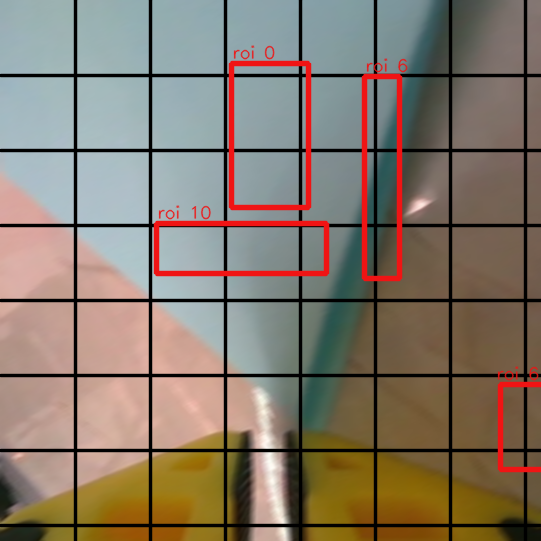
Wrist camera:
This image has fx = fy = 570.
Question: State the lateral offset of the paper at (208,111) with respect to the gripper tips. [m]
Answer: Left 0.008 m

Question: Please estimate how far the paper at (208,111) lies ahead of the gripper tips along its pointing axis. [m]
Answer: ~0.006 m

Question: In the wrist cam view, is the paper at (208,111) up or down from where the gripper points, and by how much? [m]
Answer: Up 0.055 m

